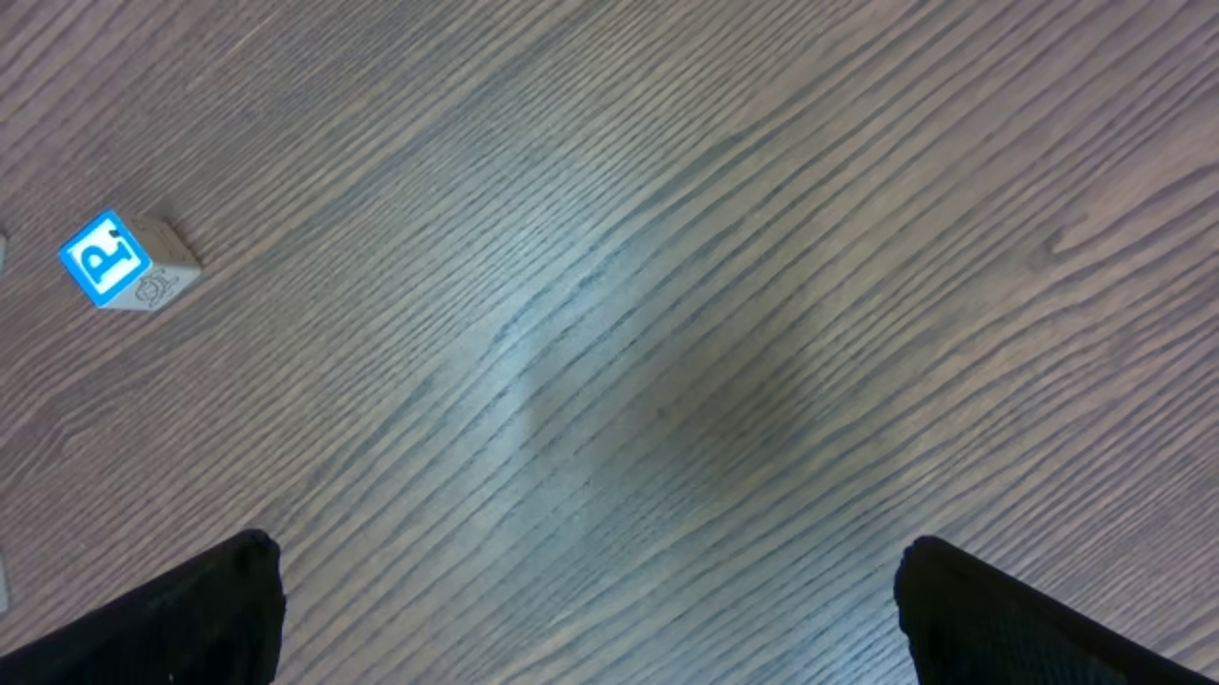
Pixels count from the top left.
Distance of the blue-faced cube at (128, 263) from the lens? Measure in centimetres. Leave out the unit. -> 24.8
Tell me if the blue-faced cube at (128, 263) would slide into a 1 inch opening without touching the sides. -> no
